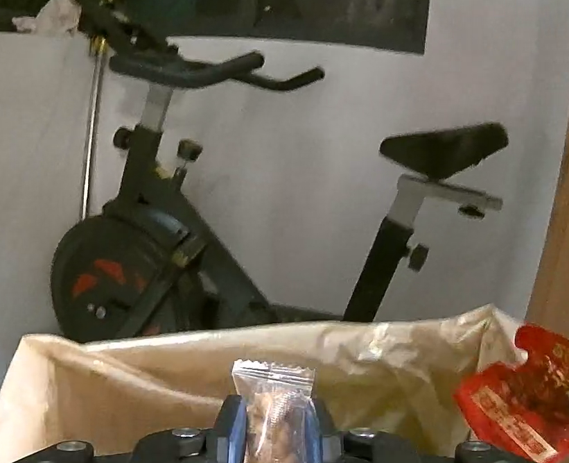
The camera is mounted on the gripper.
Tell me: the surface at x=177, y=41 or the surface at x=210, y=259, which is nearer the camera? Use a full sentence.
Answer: Of the surface at x=210, y=259 and the surface at x=177, y=41, the one nearer the lens is the surface at x=210, y=259.
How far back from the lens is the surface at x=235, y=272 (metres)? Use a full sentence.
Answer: Seen from the camera, the surface at x=235, y=272 lies at a depth of 1.33m.
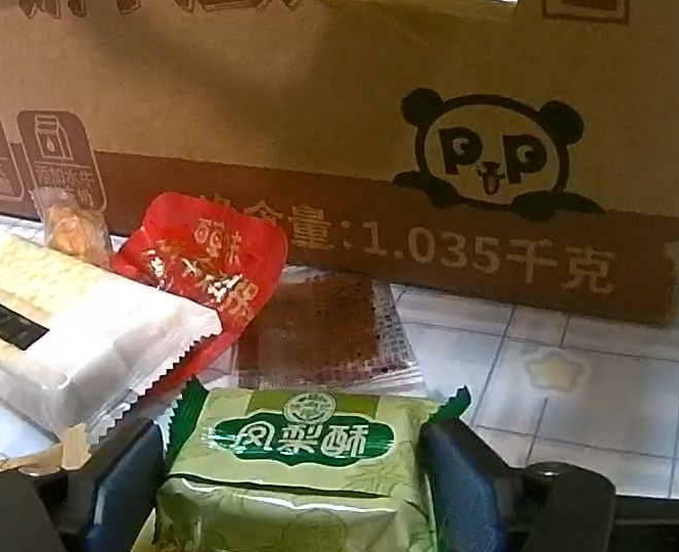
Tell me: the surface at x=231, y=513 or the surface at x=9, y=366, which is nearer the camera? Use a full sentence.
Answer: Of the surface at x=9, y=366 and the surface at x=231, y=513, the one nearer the lens is the surface at x=231, y=513.
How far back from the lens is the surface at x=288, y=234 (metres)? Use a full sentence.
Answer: Seen from the camera, the surface at x=288, y=234 lies at a depth of 0.24m.
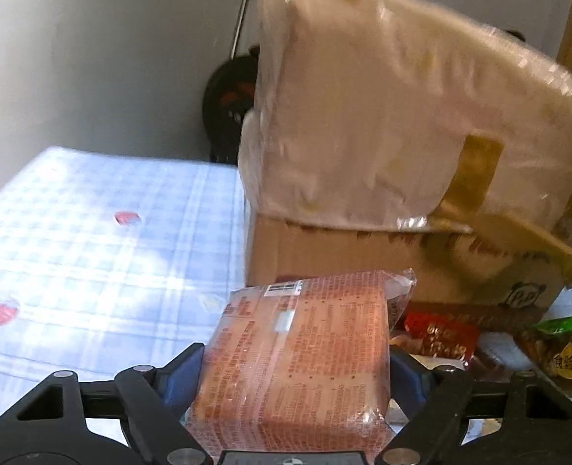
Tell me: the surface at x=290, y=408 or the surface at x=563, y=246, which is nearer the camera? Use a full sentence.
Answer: Of the surface at x=563, y=246 and the surface at x=290, y=408, the one nearer the lens is the surface at x=290, y=408.
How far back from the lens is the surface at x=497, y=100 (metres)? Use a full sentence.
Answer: Seen from the camera, the surface at x=497, y=100 lies at a depth of 0.17m.
